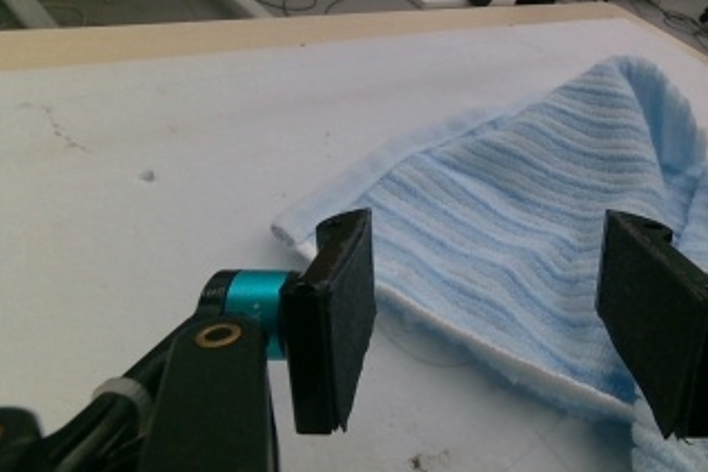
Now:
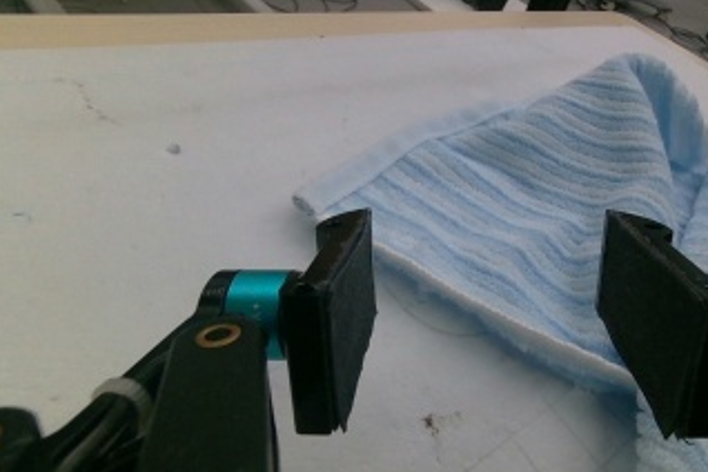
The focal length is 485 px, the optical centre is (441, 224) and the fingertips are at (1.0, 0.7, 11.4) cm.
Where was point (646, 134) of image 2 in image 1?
[638, 143]
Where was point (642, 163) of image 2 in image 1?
[633, 174]
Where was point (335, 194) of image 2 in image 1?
[315, 220]
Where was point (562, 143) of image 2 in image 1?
[551, 153]
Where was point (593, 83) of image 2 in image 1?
[582, 89]
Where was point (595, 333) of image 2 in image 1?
[587, 359]
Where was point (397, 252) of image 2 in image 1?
[381, 281]
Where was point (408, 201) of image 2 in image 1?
[393, 222]
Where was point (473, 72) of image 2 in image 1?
[460, 76]
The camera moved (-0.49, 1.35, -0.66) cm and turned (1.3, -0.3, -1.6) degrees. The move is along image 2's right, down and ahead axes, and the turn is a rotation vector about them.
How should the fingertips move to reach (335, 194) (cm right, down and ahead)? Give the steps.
In image 1: (315, 220)
Lens distortion: small
With the camera's turn undone = (315, 220) rotated by (-1.3, 0.3, 1.6) degrees = (318, 228)
Disparity in y = 228 − 194 = 34 px
Pixels from centre = 228 − 224 = 4 px
Depth = (focal length × move down − pixels from centre × move ahead) ÷ disparity = (485 × 1.35 − 4 × (-0.66)) ÷ 34 = (654.75 − (-2.64)) ÷ 34 = 657.39 ÷ 34 = 19.3 cm
Right of the camera = (x − centre x) × depth ÷ focal length = (335 − 441) × 19.3 ÷ 485 = -4.2 cm
Down from the camera = (y − centre y) × depth ÷ focal length = (194 − 224) × 19.3 ÷ 485 = -1.2 cm
From the fingertips = (right, down, depth) − fingertips = (-4.2, -1.2, 19.3) − (1.0, 0.7, 11.4) = (-5.2, -1.9, 7.9) cm
Is that point where the fingertips would close? no
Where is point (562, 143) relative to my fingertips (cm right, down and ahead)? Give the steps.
In image 1: (551, 153)
Lens distortion: small
With the camera's turn undone = (551, 153) rotated by (-1.3, 0.3, 1.6) degrees = (555, 167)
Disparity in y = 167 − 143 = 24 px
Pixels from centre = 167 − 224 = -57 px
Depth = (focal length × move down − pixels from centre × move ahead) ÷ disparity = (485 × 1.35 − (-57) × (-0.66)) ÷ 24 = (654.75 − 37.62) ÷ 24 = 617.13 ÷ 24 = 25.7 cm
Right of the camera = (x − centre x) × depth ÷ focal length = (562 − 441) × 25.7 ÷ 485 = 6.4 cm
Down from the camera = (y − centre y) × depth ÷ focal length = (143 − 224) × 25.7 ÷ 485 = -4.3 cm
From the fingertips = (right, down, depth) − fingertips = (6.4, -4.3, 25.7) − (1.0, 0.7, 11.4) = (5.4, -5.0, 14.3) cm
Is that point where the fingertips would close? no
